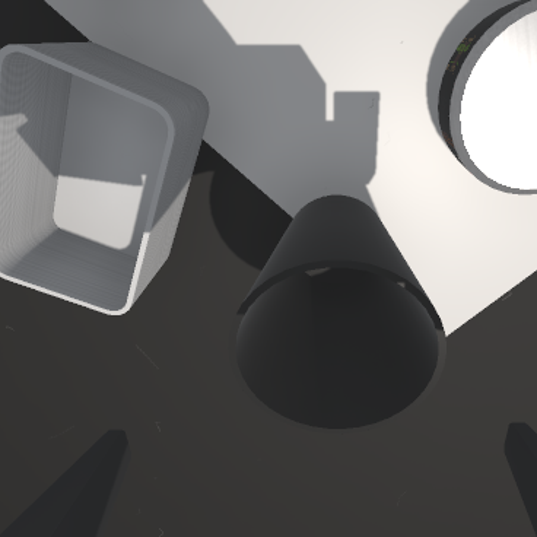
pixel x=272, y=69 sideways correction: left: 2 centimetres
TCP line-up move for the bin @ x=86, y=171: left: 13 centimetres, up: 4 centimetres
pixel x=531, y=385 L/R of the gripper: right
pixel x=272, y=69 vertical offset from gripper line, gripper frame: up: 9 centimetres
